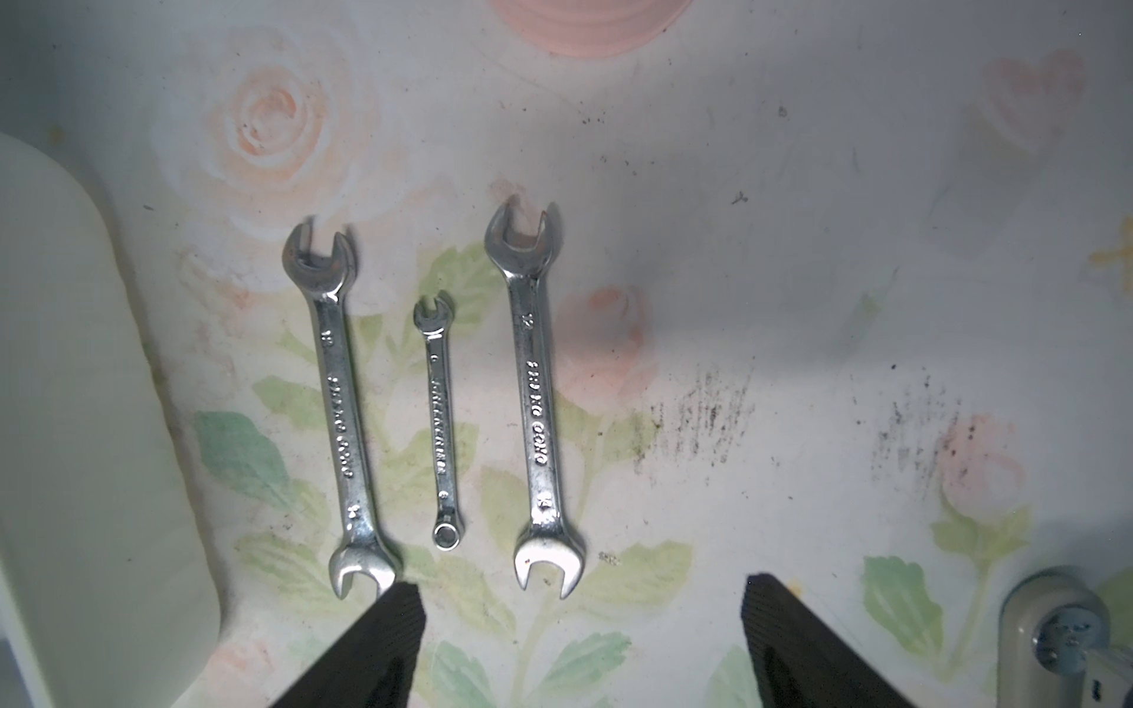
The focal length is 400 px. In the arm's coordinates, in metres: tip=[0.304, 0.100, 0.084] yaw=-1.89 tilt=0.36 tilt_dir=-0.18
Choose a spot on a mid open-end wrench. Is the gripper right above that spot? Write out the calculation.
Mid open-end wrench: at (434, 323)
Going straight down, the gripper lands at: (580, 472)
Error right in the picture ≈ -0.059 m
Error up in the picture ≈ 0.057 m
Picture right, in the arm's axes = (cos(yaw), sin(yaw)) = (cos(-1.89), sin(-1.89)) = (-0.314, -0.949)
Picture up, in the arm's axes = (-sin(yaw), cos(yaw)) = (0.949, -0.314)
Move = error right × picture right + error up × picture up = -0.059 × (-0.314, -0.949) + 0.057 × (0.949, -0.314) = (0.073, 0.038) m
Goal = tip + move = (0.304, 0.100) + (0.073, 0.038) = (0.377, 0.138) m
Distance to move = √(0.073² + 0.038²) = 0.082 m
Lined up (within 0.02 m)? 0.082 ≥ 0.02, so no
